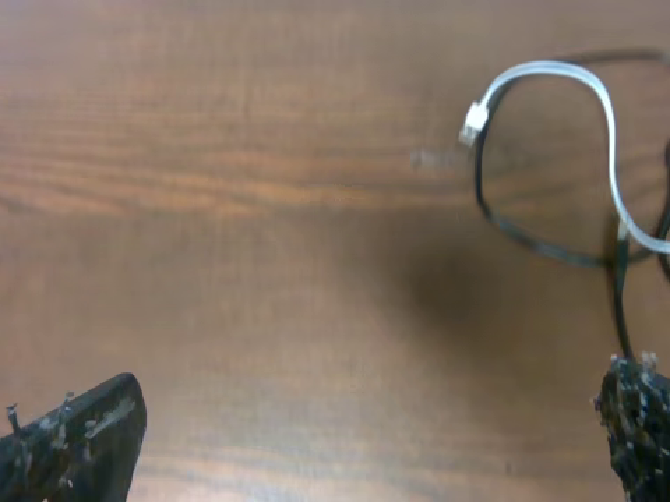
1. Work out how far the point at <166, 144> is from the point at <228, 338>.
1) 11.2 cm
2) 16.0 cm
2) 16.0 cm
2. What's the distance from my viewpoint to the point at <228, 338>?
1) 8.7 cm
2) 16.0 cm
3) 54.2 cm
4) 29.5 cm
4) 29.5 cm
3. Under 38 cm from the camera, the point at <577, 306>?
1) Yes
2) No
1) Yes
